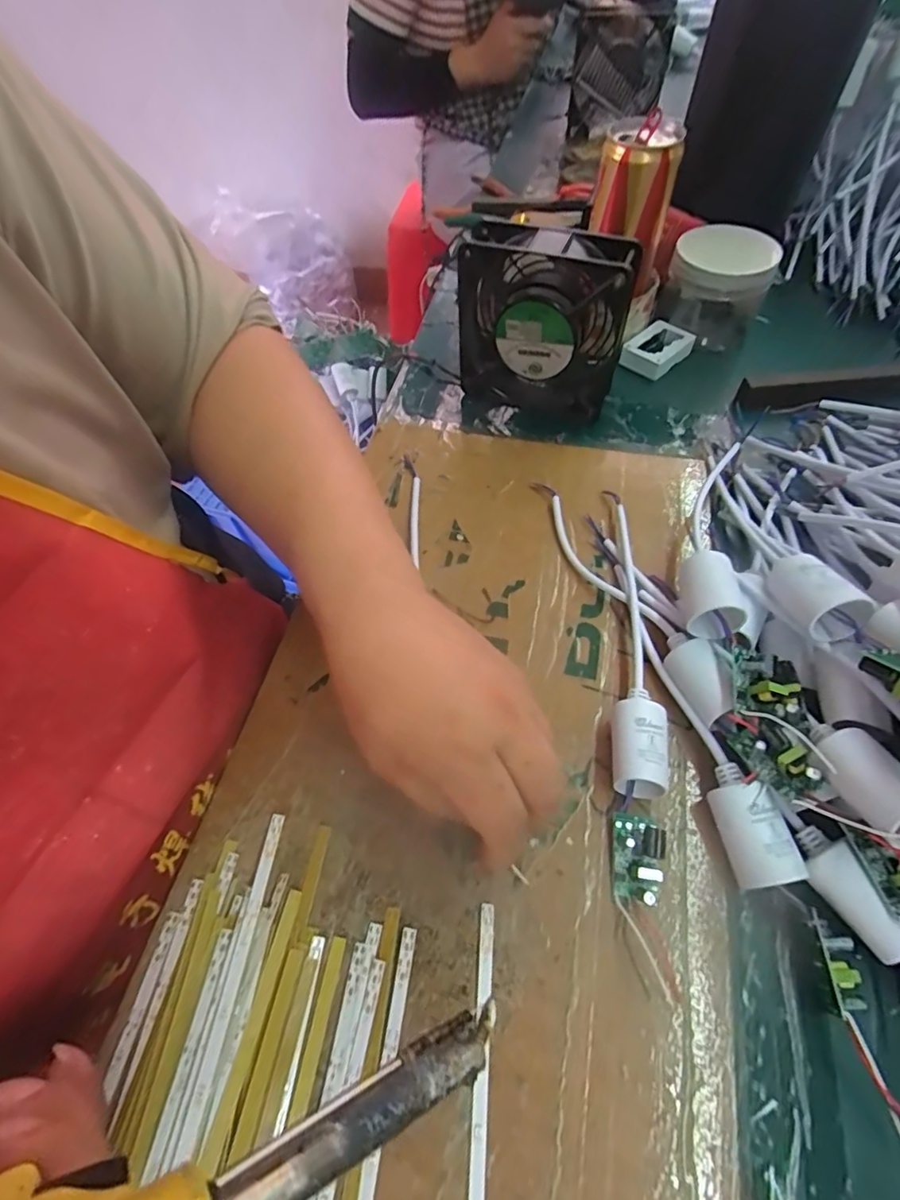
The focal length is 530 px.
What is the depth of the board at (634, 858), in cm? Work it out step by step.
Edges: (639, 815), (635, 900)
Real span: about 4.0 cm
Span in the image = sqrt((639 - 635)^2 + (900 - 815)^2) = 85 px
Depth = focal length * real span / span in the image = 530 * 4.0 / 85 = 24.9 cm
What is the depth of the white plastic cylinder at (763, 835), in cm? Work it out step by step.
Edges: (729, 763), (775, 887)
Real span: about 6.3 cm
Span in the image = sqrt((775 - 729)^2 + (887 - 763)^2) = 132 px
Depth = focal length * real span / span in the image = 530 * 6.3 / 132 = 25.3 cm
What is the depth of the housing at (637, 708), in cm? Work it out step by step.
Edges: (622, 504), (622, 797)
Real span: about 17.4 cm
Span in the image = 797 - 504 = 293 px
Depth = focal length * real span / span in the image = 530 * 17.4 / 293 = 31.5 cm
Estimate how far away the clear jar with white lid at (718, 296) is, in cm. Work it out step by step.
Edges: (755, 230), (697, 345)
Real span: about 11.4 cm
Span in the image = sqrt((755 - 697)^2 + (345 - 230)^2) = 129 px
Depth = focal length * real span / span in the image = 530 * 11.4 / 129 = 46.8 cm
